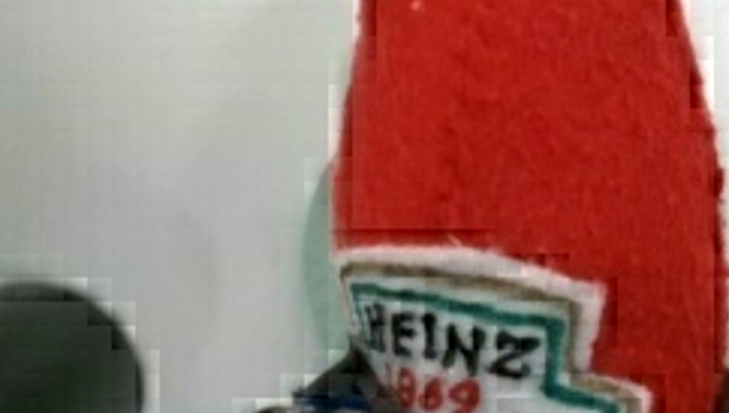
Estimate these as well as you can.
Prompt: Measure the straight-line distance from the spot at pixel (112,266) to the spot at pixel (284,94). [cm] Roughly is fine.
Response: 11 cm

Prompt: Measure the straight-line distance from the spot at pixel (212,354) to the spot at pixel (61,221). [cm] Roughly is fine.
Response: 9 cm

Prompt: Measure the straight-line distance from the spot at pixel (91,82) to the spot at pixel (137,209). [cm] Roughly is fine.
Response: 6 cm

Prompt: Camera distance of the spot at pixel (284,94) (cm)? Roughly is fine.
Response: 42 cm

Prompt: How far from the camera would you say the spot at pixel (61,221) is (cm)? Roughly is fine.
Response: 42 cm

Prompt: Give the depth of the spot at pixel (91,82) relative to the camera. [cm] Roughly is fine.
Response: 42 cm

